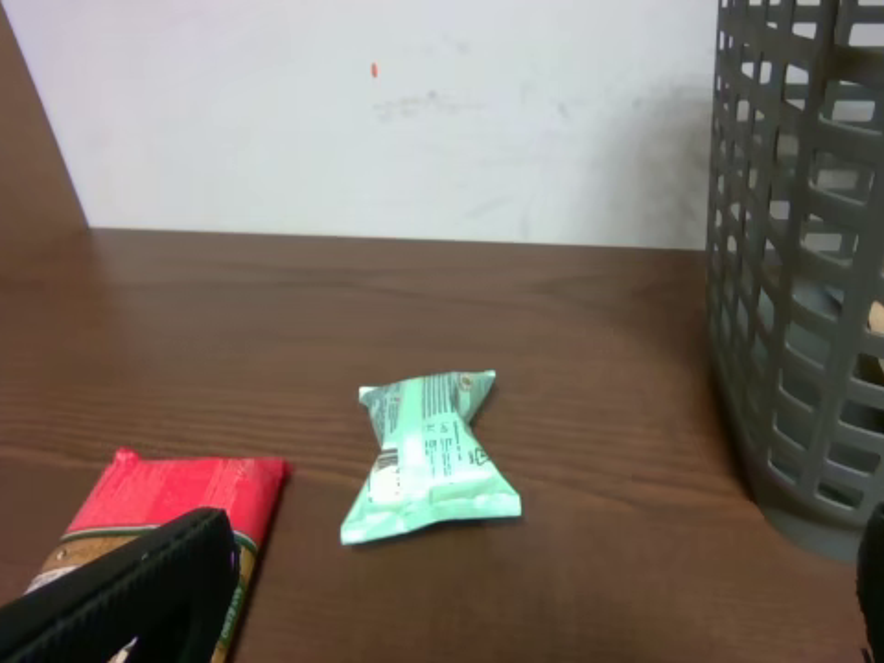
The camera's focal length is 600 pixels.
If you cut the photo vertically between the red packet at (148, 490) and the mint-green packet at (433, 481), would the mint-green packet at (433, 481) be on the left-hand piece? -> No
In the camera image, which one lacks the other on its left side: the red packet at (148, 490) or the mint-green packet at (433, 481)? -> The red packet
